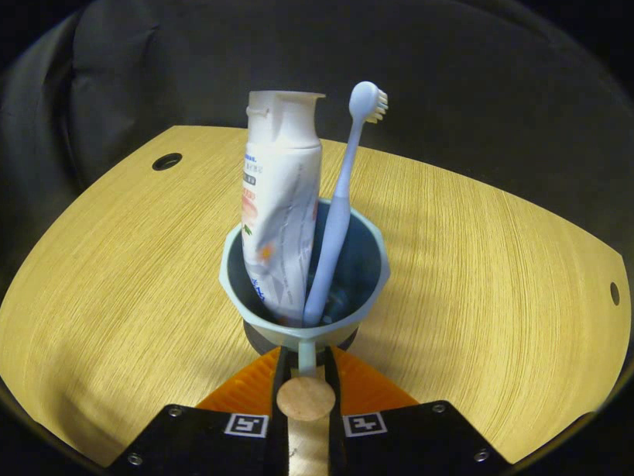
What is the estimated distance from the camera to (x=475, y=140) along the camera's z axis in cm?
26.8

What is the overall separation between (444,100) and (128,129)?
2.207 feet

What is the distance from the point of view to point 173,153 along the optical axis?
0.36 metres

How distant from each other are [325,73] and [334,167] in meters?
0.16

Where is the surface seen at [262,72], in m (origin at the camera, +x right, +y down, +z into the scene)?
(-0.077, -0.287, 0.290)

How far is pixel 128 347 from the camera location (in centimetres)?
16.1

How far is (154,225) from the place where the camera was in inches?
10.12

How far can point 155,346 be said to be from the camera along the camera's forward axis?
0.17 m

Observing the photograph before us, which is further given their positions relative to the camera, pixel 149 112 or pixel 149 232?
pixel 149 112

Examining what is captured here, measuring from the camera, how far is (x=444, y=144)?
0.982 ft

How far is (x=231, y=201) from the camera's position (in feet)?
0.93

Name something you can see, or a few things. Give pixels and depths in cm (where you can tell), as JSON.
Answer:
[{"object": "white toothpaste tube", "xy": [279, 188]}, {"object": "dark round coaster", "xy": [258, 337]}, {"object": "light blue toothbrush", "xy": [339, 212]}, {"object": "wooden desktop", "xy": [114, 281], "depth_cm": 20.4}, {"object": "pale blue-green cup", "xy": [358, 281]}]

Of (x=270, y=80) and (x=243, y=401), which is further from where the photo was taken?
(x=270, y=80)

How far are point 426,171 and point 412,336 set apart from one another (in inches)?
10.40

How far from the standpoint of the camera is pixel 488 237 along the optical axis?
25.6cm

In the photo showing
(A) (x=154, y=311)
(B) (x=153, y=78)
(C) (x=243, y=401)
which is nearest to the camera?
(C) (x=243, y=401)

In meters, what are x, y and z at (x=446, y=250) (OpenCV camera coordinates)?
(0.141, 0.015, 0.242)

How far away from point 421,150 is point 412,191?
9.1 centimetres
